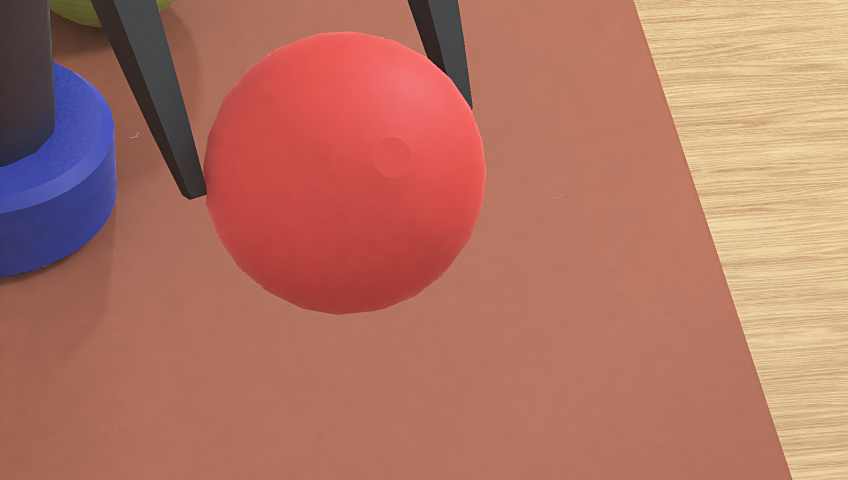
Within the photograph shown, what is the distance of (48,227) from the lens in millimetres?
1102

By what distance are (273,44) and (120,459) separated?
23.3 centimetres

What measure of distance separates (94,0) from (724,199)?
1512mm

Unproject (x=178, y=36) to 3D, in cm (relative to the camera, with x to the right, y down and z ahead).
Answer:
(-9.2, -7.6, 122.4)

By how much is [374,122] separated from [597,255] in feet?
1.180

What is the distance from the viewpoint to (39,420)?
1.055 meters

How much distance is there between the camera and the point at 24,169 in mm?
1102

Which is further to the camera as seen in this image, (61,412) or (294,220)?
(61,412)

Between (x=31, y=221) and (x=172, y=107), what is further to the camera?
(x=31, y=221)

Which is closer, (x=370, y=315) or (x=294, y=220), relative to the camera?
(x=294, y=220)

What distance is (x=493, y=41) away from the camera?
48.27 inches

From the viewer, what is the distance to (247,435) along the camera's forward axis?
105.2cm

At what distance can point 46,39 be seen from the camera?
1092mm

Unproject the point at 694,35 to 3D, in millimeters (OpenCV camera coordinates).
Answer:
(202, -153, 2435)

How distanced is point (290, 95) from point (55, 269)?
352mm

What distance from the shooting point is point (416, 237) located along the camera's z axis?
78.2 cm

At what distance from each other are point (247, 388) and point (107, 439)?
0.051m

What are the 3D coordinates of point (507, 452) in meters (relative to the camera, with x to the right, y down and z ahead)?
(0.027, 0.068, 1.048)

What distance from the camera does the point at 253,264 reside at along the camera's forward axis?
79.0 centimetres

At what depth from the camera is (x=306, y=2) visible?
48.96 inches

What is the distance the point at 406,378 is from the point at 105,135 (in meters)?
0.139
